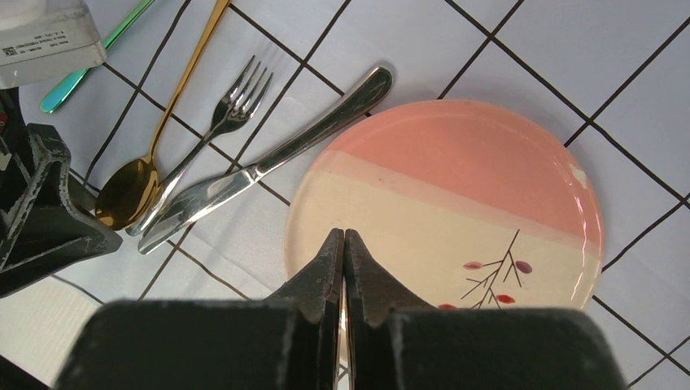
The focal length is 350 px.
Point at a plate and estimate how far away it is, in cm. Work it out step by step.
Pixel: (458, 187)
Opposite edges: (294, 199), (598, 208)
Size in the image = √((598 - 294)² + (208 - 199)²) = 304 px
Physical size ≈ 19.5 cm
Distance = focal length × physical size / size in the image = 350 × 19.5 / 304 = 22.5 cm
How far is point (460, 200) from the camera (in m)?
0.231
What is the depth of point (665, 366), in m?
0.253
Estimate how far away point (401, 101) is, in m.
0.226
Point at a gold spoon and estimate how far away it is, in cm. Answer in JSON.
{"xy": [130, 190], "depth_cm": 24.8}
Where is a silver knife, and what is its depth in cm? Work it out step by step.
Pixel: (207, 195)
Opposite edges: (142, 237), (392, 75)
Size in the image = √((392 - 142)² + (237 - 75)²) = 298 px
Physical size ≈ 21.7 cm
Distance = focal length × physical size / size in the image = 350 × 21.7 / 298 = 25.5 cm
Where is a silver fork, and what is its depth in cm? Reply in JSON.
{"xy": [238, 106], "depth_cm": 23.5}
